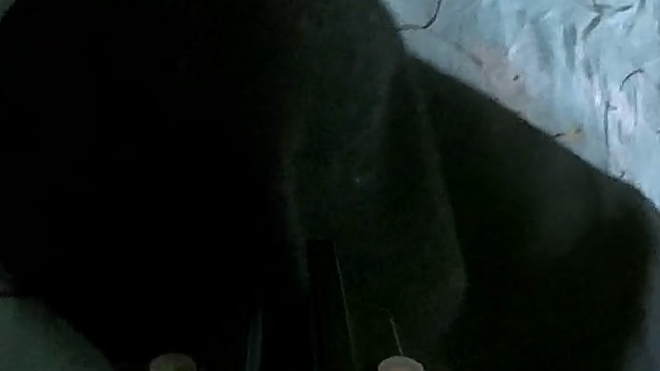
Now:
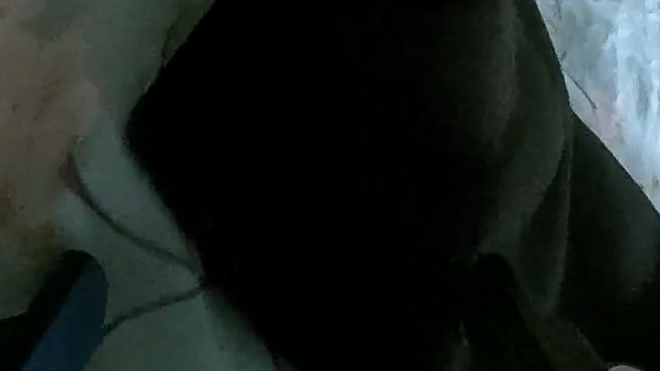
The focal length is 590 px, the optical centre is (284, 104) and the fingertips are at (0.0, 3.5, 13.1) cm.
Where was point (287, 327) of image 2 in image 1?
[97, 320]
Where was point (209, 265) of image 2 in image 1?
[8, 265]
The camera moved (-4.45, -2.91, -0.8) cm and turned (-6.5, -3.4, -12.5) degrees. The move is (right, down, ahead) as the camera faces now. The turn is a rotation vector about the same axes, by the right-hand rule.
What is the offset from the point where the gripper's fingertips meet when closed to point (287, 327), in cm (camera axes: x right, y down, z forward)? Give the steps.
In image 1: (97, 320)
Lens distortion: too large to triangulate
Estimated depth ≈ 14.1 cm
Right of the camera ≈ 0.1 cm
Down from the camera ≈ 5.6 cm
From the fingertips = (right, down, depth) − fingertips = (0.1, 5.6, 14.1) − (0.0, 3.5, 13.1) = (0.1, 2.1, 1.0) cm
If I closed now, would that point be between the fingertips? no
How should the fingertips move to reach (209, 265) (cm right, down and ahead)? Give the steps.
In image 1: (8, 265)
Lens distortion: too large to triangulate
Estimated depth ≈ 14.3 cm
Right of the camera = (x − centre x) × depth / focal length = (209 − 284) × 14.3 / 590 = -1.8 cm
Down from the camera = (y − centre y) × depth / focal length = (265 − 104) × 14.3 / 590 = 3.9 cm
From the fingertips = (right, down, depth) − fingertips = (-1.8, 3.9, 14.3) − (0.0, 3.5, 13.1) = (-1.8, 0.4, 1.2) cm
If I closed now, would that point be between the fingertips? maybe
